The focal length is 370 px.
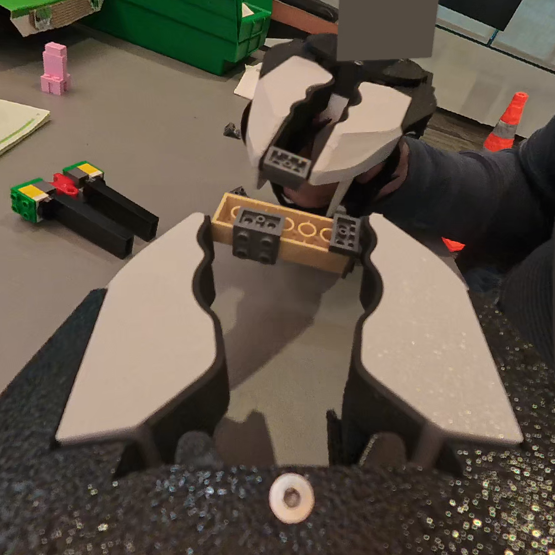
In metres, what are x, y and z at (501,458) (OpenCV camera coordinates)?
(0.035, 0.028, 0.060)

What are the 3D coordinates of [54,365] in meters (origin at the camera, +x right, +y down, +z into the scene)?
(-0.044, 0.017, 0.075)

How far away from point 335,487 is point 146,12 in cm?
59.6

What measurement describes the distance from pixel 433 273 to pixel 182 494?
75mm

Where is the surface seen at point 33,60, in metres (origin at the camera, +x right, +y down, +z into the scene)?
(-0.253, -0.226, 0.368)

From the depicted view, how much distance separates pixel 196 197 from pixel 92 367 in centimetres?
22.4

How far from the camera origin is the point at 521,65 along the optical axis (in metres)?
3.38

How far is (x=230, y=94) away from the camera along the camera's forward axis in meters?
0.47

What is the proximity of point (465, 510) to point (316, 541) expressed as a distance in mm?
20

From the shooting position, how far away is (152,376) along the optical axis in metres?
0.07

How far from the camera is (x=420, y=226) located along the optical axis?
0.33 meters

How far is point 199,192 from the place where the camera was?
28.8 centimetres

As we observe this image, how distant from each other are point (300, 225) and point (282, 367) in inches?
3.79

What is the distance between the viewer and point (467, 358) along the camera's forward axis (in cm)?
7.5

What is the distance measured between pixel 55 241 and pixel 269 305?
0.418 ft

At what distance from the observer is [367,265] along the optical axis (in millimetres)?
101

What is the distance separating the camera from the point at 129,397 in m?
0.07

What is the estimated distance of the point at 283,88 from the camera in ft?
0.53
